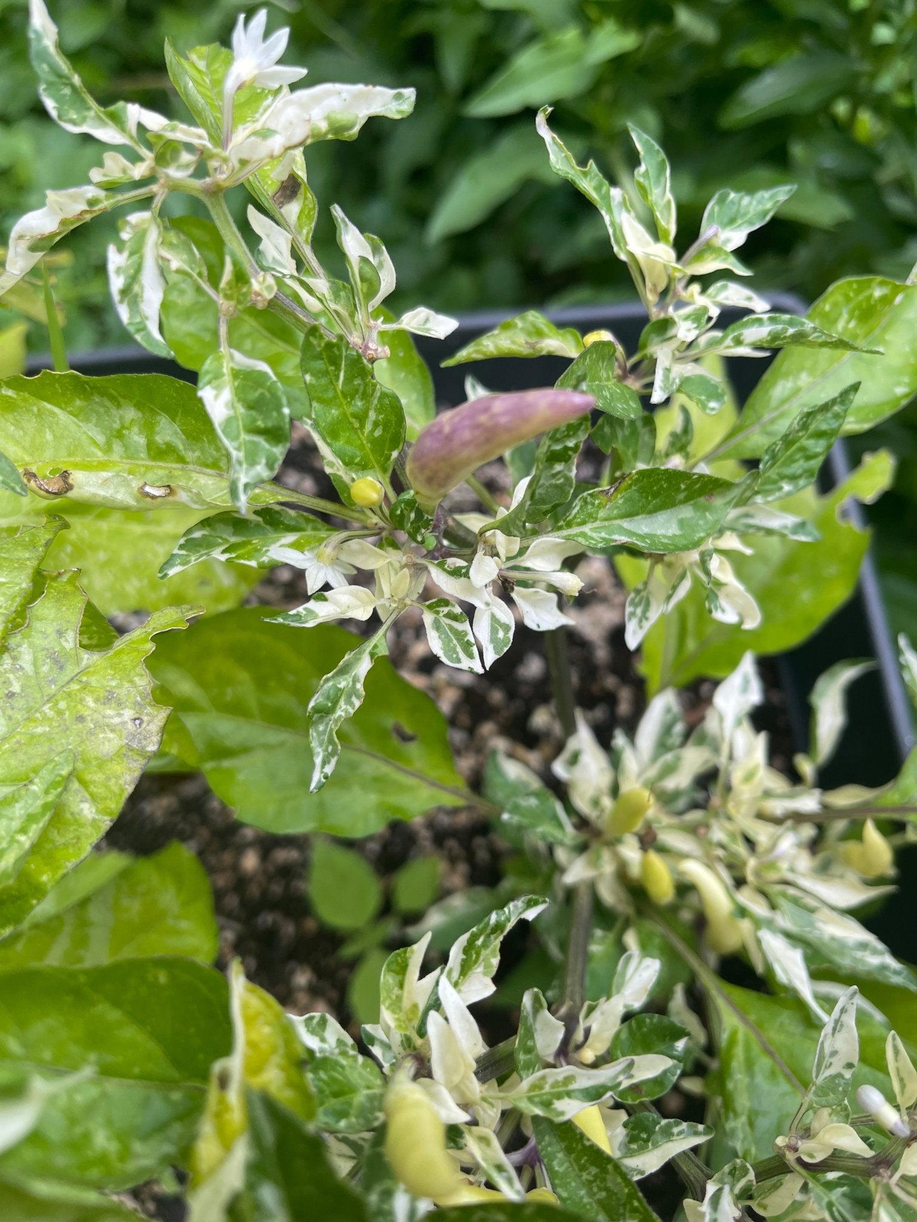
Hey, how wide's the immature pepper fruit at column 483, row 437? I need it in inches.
About 0.4 in, judging by the image.
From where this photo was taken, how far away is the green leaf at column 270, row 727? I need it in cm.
About 33.4 cm.
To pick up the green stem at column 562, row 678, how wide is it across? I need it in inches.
I'd estimate 0.2 in.
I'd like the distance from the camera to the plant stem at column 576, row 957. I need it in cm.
It's 33.7 cm away.
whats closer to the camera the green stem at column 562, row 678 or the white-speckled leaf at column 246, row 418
Closer: the white-speckled leaf
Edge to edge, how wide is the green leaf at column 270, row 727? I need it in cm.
That'd be about 5.5 cm.
